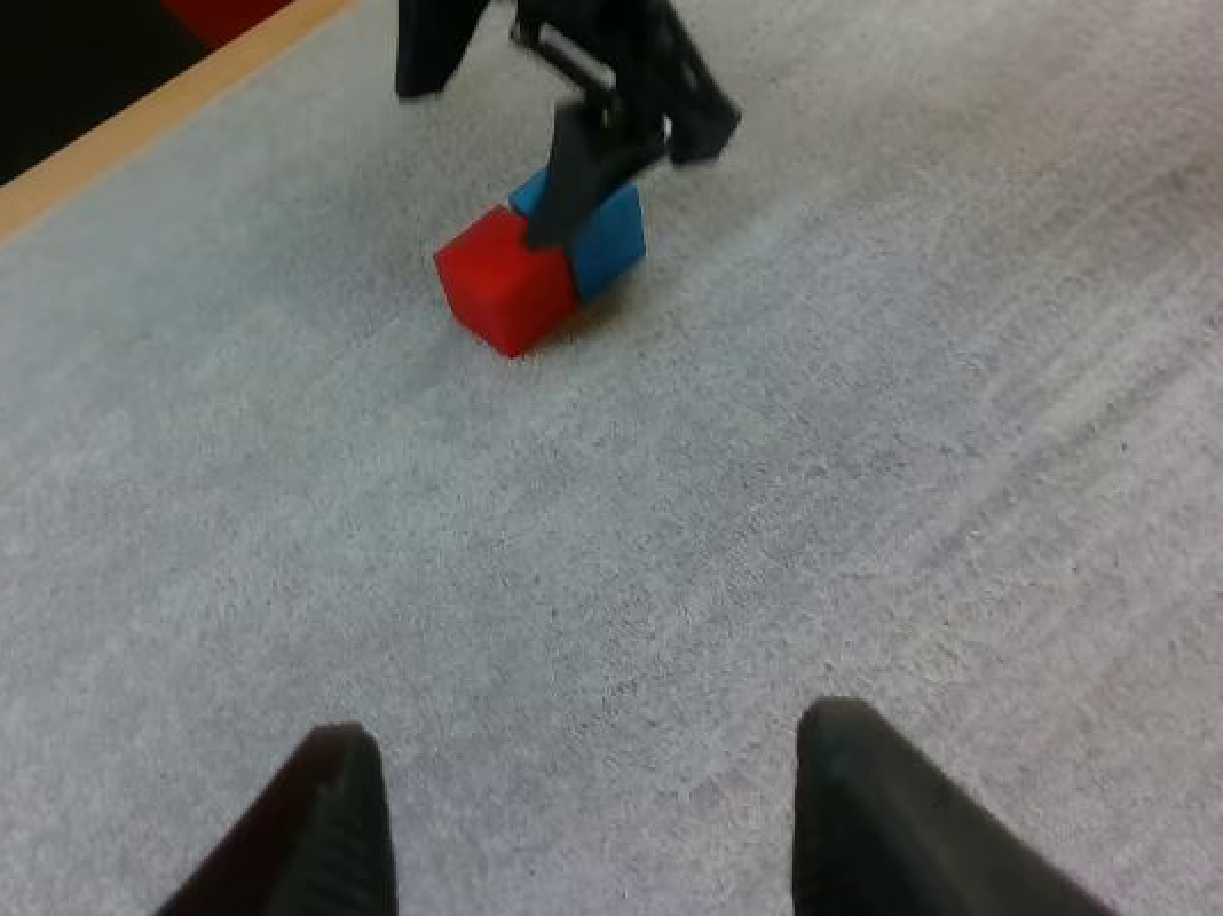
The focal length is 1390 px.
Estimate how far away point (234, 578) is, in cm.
52.4
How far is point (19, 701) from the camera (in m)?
0.508
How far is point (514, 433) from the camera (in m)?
0.544
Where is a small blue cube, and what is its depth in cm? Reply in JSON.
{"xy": [610, 241], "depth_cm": 56.8}
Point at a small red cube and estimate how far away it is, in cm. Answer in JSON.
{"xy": [507, 291], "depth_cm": 54.0}
